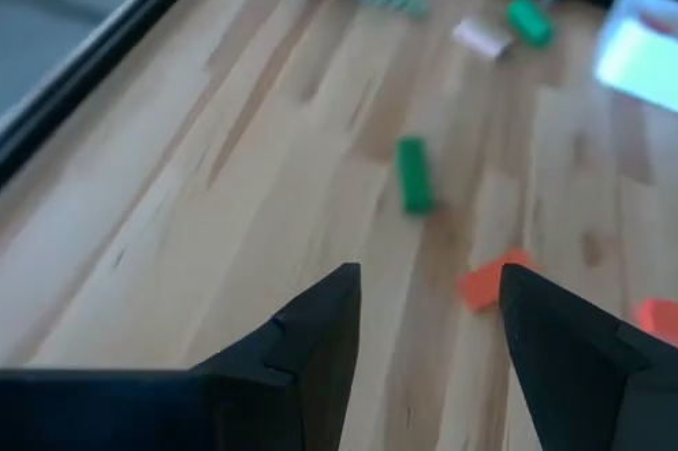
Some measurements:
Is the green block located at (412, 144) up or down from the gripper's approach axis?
down

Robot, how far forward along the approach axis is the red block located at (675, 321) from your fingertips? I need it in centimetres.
20.8

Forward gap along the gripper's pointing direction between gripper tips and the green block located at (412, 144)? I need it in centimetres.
31.0

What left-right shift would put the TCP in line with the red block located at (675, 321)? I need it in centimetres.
21.5 right

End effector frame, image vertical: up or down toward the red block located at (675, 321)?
down

